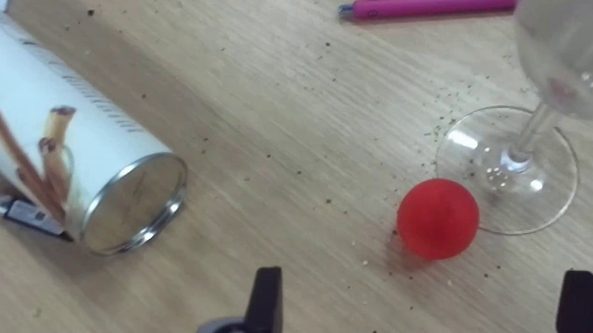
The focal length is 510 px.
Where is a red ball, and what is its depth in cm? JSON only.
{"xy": [437, 219], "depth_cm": 25.8}
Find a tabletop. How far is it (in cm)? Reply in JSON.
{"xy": [274, 159], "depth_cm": 31.8}
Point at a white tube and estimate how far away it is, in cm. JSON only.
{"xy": [36, 103], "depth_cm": 26.8}
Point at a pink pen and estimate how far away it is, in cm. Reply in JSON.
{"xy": [441, 5], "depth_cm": 33.3}
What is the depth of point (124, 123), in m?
0.28
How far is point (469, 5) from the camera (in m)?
0.33
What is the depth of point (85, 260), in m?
0.31
